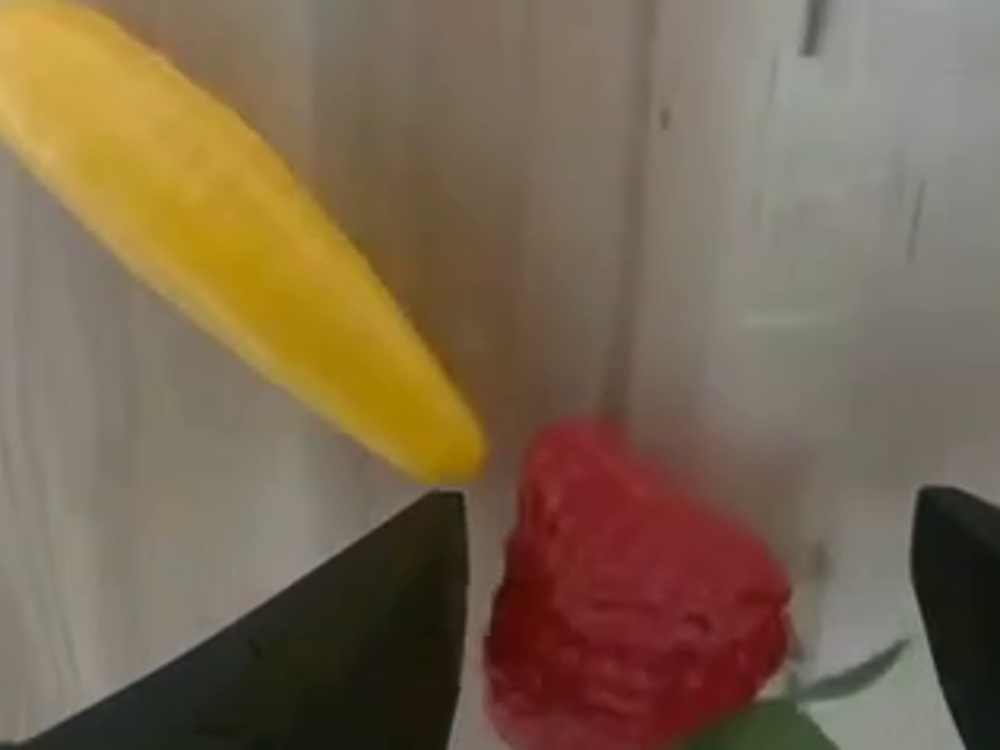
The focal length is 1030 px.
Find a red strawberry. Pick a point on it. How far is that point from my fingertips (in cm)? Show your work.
Where the fingertips would meet: pixel (691, 527), depth ~ 10.9 cm
Red strawberry: pixel (637, 634), depth ~ 9.6 cm
Forward = object depth - fingertip depth = 9.6 - 10.9 = -1.3 cm
Right of the fingertips ~ -0.6 cm
Down from the fingertips ~ 0.8 cm
Distance = sqrt(forward**2 + right**2 + down**2) = sqrt((-1.3)**2 + (-0.6)**2 + 0.8**2) = 1.6 cm
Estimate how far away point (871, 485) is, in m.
0.117
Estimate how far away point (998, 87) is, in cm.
10.3
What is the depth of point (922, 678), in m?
0.125
